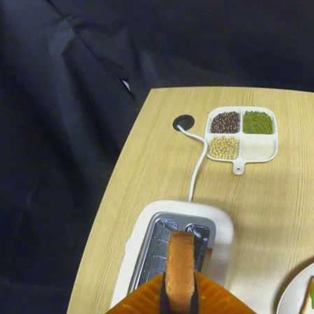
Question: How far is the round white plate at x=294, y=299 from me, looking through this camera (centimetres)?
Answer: 25.6 cm or so.

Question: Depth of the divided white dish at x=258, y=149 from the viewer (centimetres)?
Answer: That's 45.3 cm.

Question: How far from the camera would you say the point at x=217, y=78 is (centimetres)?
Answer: Looks like 78.5 cm.

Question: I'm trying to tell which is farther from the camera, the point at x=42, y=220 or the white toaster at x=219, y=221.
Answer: That would be the point at x=42, y=220.

